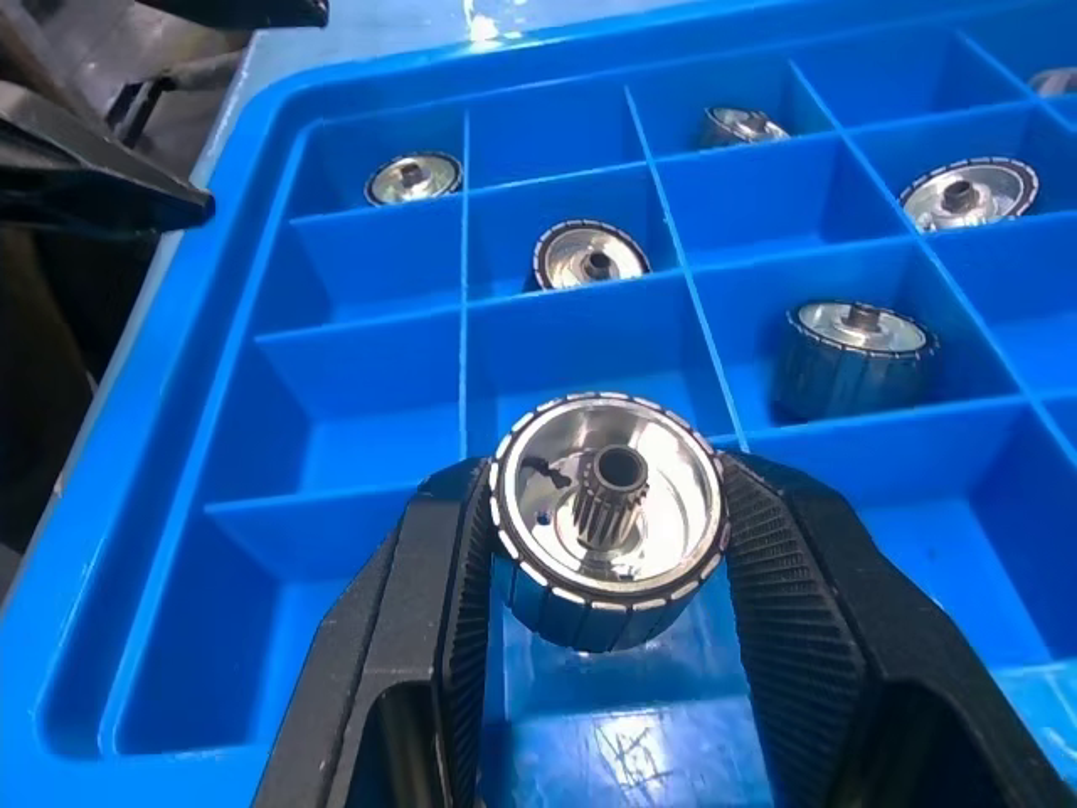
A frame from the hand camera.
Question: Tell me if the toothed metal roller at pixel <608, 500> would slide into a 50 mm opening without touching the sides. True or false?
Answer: True.

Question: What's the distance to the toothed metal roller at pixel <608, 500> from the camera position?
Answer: Somewhere near 3.4 in.

